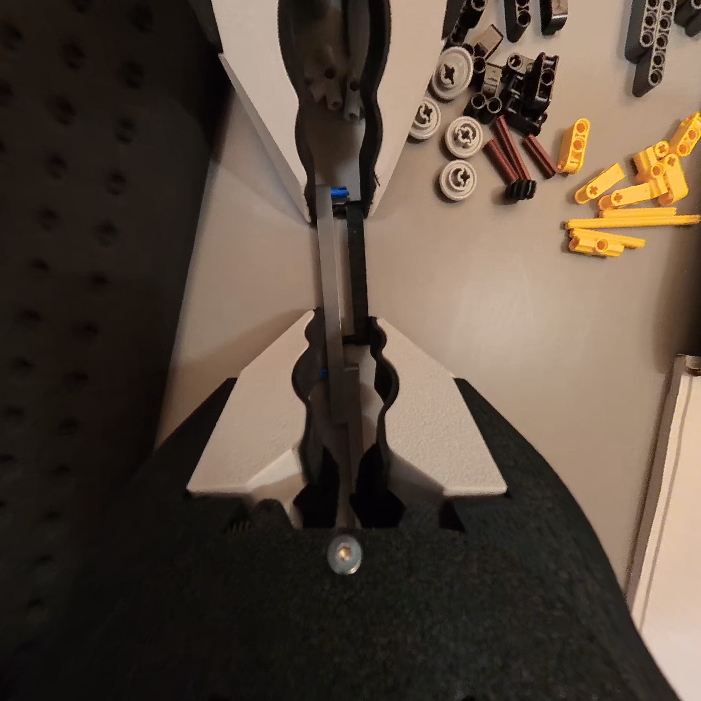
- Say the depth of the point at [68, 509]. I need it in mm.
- ~135 millimeters
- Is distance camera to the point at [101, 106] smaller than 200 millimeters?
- yes
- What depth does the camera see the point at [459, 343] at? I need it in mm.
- ~159 millimeters
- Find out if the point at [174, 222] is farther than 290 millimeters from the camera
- no
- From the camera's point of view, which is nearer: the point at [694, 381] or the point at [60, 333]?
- the point at [60, 333]
